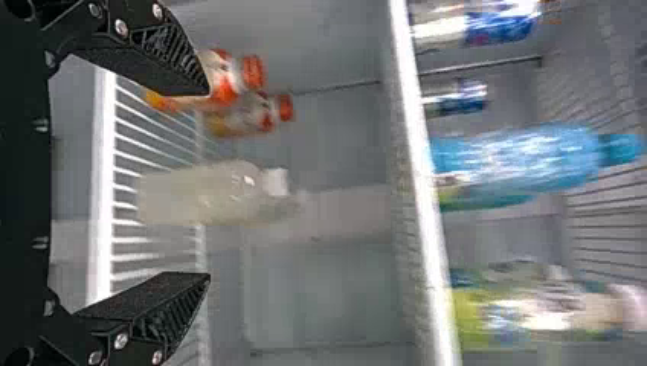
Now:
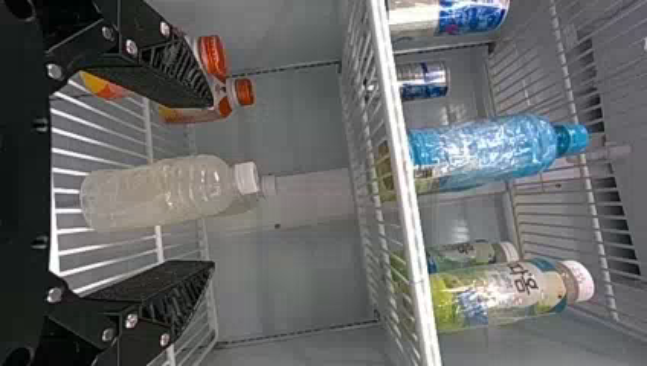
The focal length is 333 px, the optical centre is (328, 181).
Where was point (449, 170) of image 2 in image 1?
[473, 178]
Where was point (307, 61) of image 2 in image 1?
[348, 80]
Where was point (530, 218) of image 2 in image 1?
[589, 242]
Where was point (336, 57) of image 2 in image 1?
[375, 76]
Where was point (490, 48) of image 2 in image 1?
[539, 63]
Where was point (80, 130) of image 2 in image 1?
[139, 137]
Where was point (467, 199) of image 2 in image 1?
[518, 219]
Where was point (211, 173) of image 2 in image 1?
[242, 175]
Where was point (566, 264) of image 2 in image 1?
[616, 287]
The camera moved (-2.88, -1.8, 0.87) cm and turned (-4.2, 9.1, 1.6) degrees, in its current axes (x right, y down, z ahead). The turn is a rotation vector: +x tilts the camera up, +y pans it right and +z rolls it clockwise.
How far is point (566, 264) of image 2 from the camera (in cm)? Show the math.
In image 1: (616, 287)
Lens distortion: small
With the camera's turn undone = (616, 287) rotated by (4.2, -9.1, -1.6) degrees = (532, 244)
Parallax in x = 532 - 566 = -34 px
Pixels from centre = 532 - 328 = 204 px
Depth = (focal length × move right - pixels from centre × move ahead) / parallax = (333 × (-2.88) - 204 × 0.87) / (-34) = (-959.04 - 177.48) / (-34) = -1136.52 / (-34) = 33.4 cm
